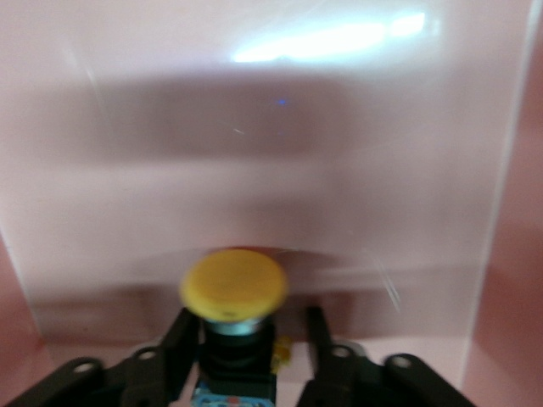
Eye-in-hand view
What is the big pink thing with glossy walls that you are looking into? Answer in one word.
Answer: Bin
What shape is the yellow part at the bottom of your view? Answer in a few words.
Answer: Round, like a disc
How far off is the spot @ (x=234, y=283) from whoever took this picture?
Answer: 12.9 cm.
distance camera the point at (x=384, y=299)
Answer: 15.3 cm.
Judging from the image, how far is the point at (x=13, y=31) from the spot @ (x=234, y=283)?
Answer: 12.6 cm.
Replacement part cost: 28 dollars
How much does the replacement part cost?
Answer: The replacement part costs 28 dollars.
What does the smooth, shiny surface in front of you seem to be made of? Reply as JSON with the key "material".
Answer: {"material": "plastic"}
